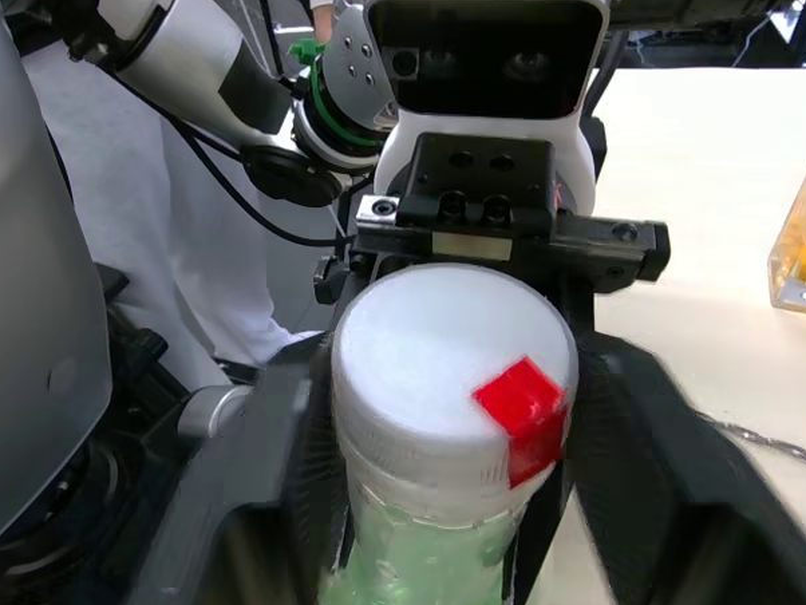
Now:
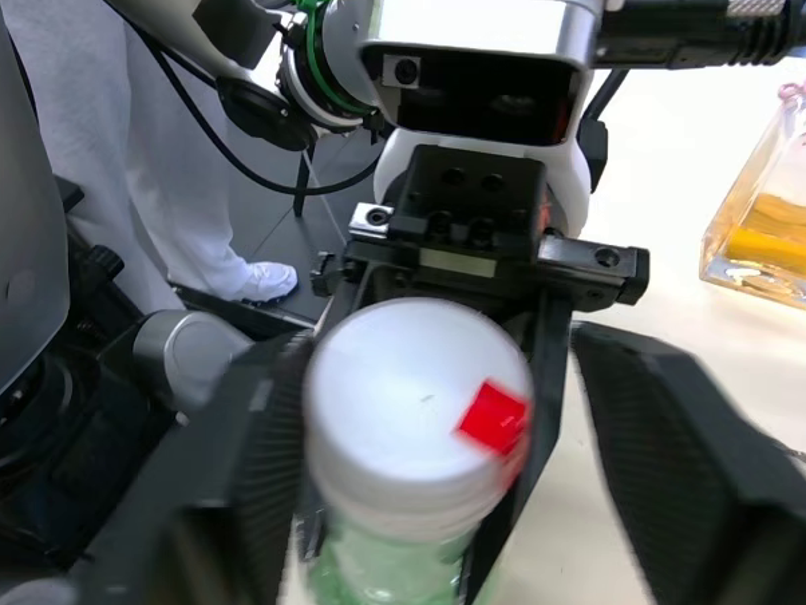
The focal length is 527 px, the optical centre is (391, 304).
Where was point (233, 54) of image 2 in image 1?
[255, 123]
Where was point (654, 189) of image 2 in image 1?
[703, 217]
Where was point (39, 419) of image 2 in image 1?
[84, 510]
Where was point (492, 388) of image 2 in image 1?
moved
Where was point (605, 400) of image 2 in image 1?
on the gripper
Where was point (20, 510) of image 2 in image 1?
out of view
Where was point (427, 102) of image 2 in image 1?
moved
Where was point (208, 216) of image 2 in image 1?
[249, 291]
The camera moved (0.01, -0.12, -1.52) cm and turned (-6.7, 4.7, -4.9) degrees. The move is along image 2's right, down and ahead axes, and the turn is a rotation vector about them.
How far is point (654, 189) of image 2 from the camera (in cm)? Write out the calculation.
Match in image 1: (703, 217)
Lens distortion: small
Corrected for the turn = (703, 217) rotated by (6.7, -4.7, 4.9) degrees = (662, 183)
Shift in x = 662 - 654 = 8 px, too small to triangulate
Depth ≈ 40.8 cm
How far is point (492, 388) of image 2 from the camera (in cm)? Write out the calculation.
Match in image 1: it moved, so can't triangulate
Depth ≈ 8.9 cm
